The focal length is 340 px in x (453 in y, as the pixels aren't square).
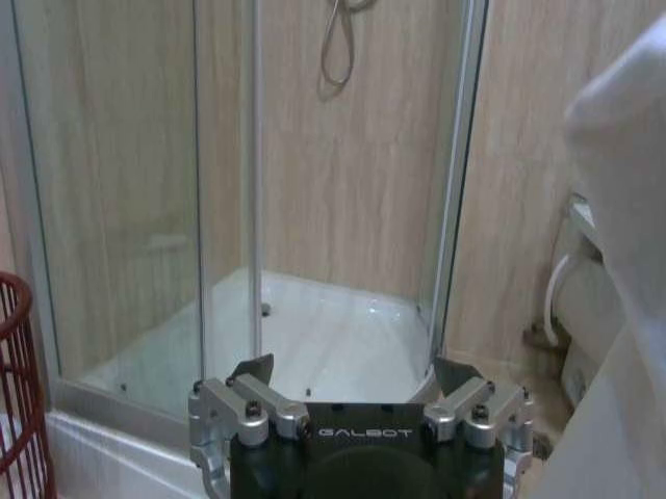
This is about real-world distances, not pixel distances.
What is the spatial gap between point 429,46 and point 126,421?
4.137 feet

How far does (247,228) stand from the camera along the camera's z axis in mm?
636

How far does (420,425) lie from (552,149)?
1.324 meters

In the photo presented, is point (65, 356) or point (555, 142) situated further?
point (555, 142)

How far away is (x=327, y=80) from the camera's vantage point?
1335 millimetres

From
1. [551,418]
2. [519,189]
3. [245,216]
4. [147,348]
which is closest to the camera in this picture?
[245,216]

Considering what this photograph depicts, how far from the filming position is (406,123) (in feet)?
4.252

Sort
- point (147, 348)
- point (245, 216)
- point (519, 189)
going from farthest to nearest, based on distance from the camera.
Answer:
point (519, 189), point (147, 348), point (245, 216)

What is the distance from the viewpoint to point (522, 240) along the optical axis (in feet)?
4.191

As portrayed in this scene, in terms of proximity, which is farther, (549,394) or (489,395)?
(549,394)

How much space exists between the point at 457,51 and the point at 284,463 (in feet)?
3.119

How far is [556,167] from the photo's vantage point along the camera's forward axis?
1.217 meters

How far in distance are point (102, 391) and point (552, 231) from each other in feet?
4.706

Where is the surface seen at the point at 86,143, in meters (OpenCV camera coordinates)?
(-0.498, -0.159, 0.669)

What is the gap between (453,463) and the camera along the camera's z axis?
5.40 inches

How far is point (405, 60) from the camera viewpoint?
4.147ft

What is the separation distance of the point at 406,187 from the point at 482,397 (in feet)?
3.978

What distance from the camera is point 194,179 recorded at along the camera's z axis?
63.1 cm

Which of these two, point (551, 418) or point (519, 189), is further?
point (519, 189)

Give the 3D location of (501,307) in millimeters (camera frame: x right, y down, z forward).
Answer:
(634, 163, 1331)

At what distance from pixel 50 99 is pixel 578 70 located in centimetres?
147.6

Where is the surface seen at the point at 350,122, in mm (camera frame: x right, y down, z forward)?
(44, -382, 1341)

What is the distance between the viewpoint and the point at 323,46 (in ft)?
4.328
